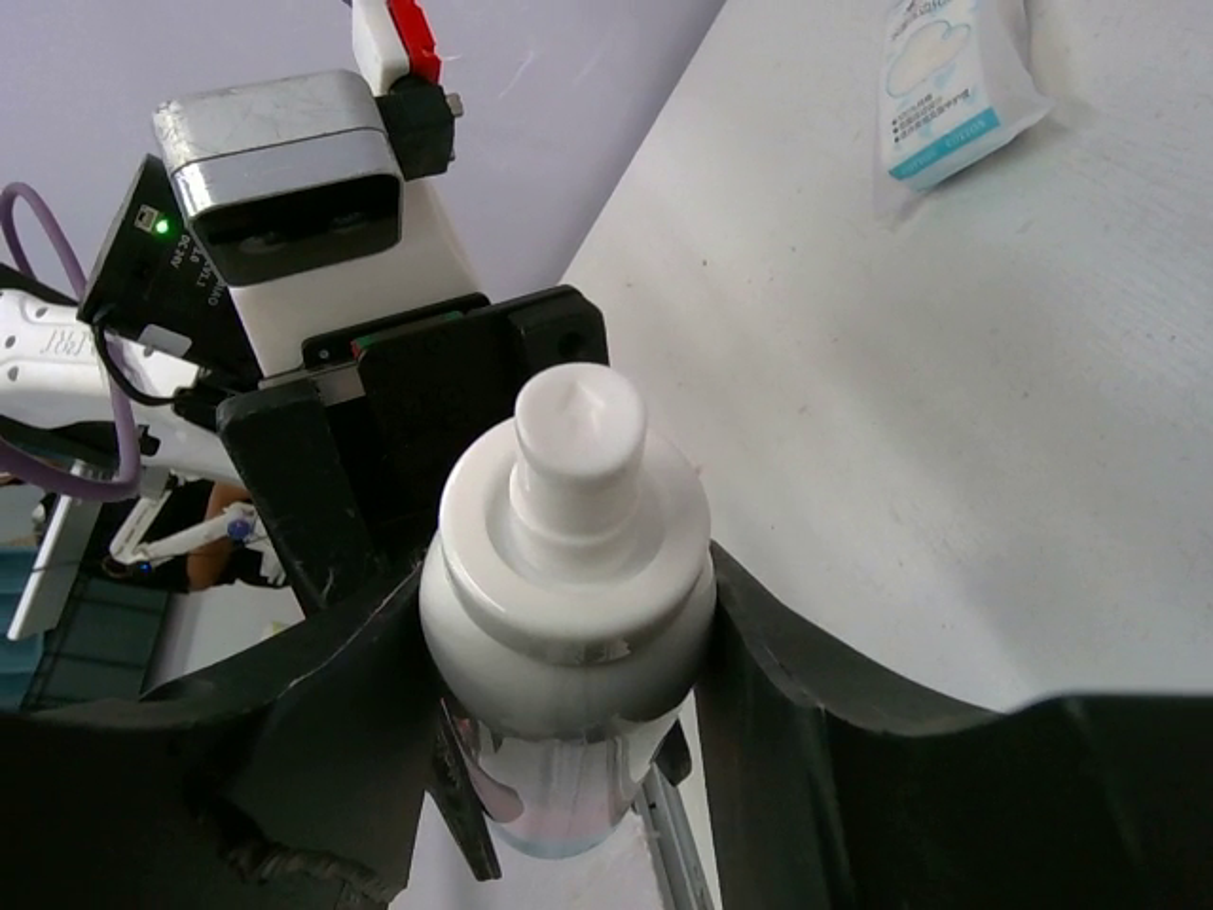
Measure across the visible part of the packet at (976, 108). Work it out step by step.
True size: about 9.0 cm
Edges: (878, 108), (1050, 108)
Size in the image = 1050 - 878 = 172 px
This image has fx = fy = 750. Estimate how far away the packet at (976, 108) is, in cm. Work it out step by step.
Depth = focal length * true size / size in the image = 750 * 9.0 / 172 = 39.2 cm
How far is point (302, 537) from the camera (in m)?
0.171
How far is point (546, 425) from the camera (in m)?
0.089
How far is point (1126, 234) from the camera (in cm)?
31.6
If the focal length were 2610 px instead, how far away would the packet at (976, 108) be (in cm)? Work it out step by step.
Depth = focal length * true size / size in the image = 2610 * 9.0 / 172 = 136.6 cm
